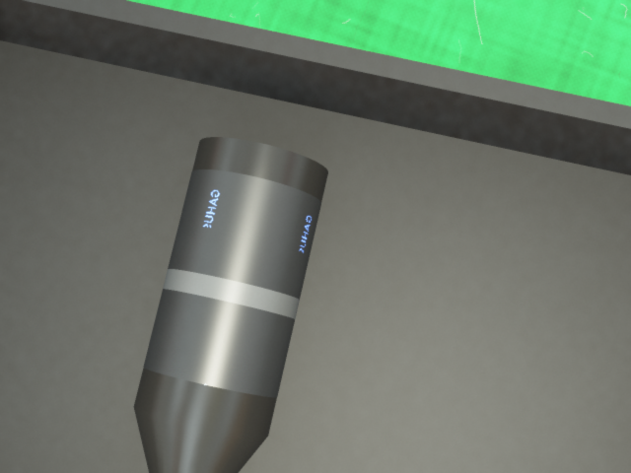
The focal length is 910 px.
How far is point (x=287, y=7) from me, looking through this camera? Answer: 0.468 meters
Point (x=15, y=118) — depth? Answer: 0.461 meters
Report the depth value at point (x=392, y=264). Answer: 0.447 meters
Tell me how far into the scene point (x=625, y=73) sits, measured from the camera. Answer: 0.460 meters
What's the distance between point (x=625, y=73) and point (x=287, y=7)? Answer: 0.175 meters
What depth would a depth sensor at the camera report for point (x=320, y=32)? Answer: 0.466 meters
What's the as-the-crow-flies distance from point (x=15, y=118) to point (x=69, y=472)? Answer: 0.178 meters
